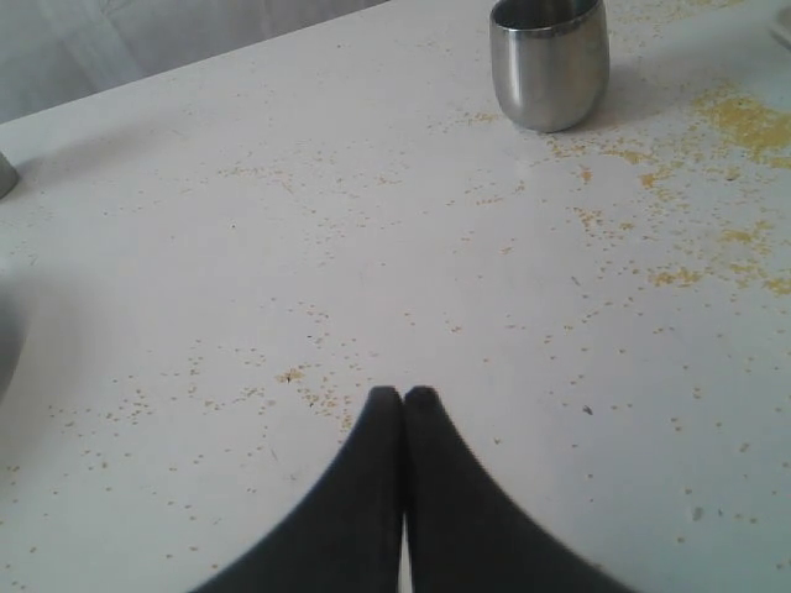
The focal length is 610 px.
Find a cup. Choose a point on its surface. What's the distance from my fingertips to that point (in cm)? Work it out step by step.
Where the fingertips would meet: pixel (402, 431), depth: about 12.0 cm
Cup: pixel (550, 43), depth: about 35.7 cm
Ahead = object depth - fingertip depth = 35.7 - 12.0 = 23.7 cm
Right of the fingertips: about 9.0 cm
Down from the fingertips: about -16.3 cm
Straight-line distance = sqrt(ahead^2 + right^2 + down^2) = sqrt(23.7^2 + 9.0^2 + (-16.3)^2) = 30.1 cm
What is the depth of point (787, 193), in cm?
31.6
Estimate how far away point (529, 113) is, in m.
0.390
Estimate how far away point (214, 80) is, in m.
0.629
